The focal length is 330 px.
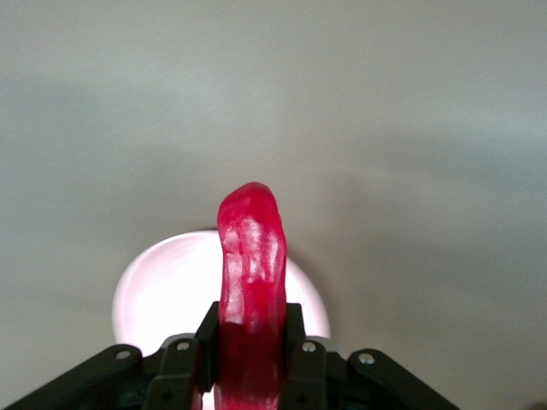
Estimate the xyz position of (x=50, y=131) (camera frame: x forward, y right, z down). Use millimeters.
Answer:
(308, -211, -73)

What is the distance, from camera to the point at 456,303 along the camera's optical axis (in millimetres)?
296

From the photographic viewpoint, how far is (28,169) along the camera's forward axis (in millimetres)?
320

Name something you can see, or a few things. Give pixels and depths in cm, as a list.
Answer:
- pink plate (162,286): 31.7 cm
- chili (249,282): 12.6 cm

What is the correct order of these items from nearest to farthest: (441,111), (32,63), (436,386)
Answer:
(441,111) < (32,63) < (436,386)

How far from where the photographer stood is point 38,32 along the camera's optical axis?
0.288 meters

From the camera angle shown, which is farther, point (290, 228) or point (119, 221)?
point (119, 221)

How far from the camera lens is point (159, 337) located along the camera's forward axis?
0.334 meters

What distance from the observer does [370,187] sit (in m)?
0.282

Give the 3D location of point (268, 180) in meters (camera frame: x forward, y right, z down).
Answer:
(0.292, -0.006, -0.025)

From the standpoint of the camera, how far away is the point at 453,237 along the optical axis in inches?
11.12

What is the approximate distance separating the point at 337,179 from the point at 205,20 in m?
0.170

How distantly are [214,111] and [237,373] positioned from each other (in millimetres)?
219

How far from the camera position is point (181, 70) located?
28.0 cm

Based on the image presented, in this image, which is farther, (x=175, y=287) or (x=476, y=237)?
(x=175, y=287)

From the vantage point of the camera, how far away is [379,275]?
0.982ft

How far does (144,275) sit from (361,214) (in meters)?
0.208

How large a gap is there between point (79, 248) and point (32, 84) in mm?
159
